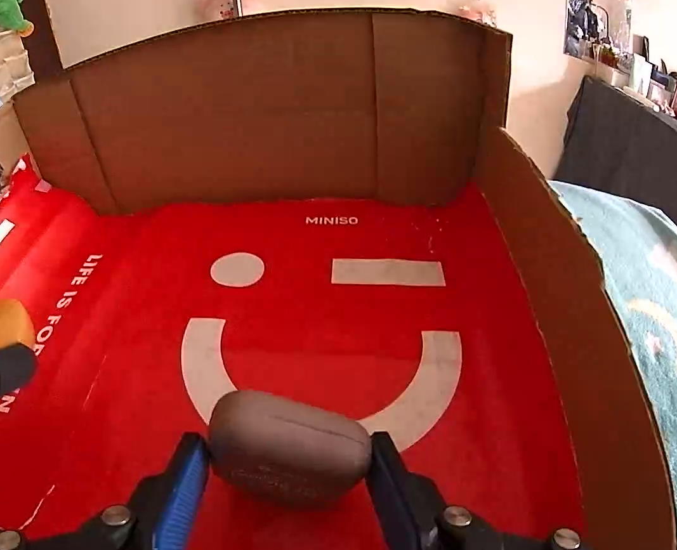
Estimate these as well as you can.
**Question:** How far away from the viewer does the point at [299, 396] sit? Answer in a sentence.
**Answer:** Seen from the camera, the point at [299, 396] lies at a depth of 16.0 cm.

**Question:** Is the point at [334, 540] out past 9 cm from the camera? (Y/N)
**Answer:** Y

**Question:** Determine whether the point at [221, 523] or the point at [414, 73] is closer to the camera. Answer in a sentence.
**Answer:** Checking the point at [221, 523] against the point at [414, 73], the one with less depth is the point at [221, 523].

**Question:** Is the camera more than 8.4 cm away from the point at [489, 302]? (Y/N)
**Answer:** Y

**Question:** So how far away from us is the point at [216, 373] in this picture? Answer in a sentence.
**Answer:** The point at [216, 373] is at a depth of 16.6 cm.

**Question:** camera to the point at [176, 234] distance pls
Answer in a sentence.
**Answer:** The picture puts the point at [176, 234] at a depth of 25.5 cm.

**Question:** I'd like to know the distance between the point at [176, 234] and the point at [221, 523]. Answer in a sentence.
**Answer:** The segment joining the point at [176, 234] and the point at [221, 523] has a length of 19.7 cm.

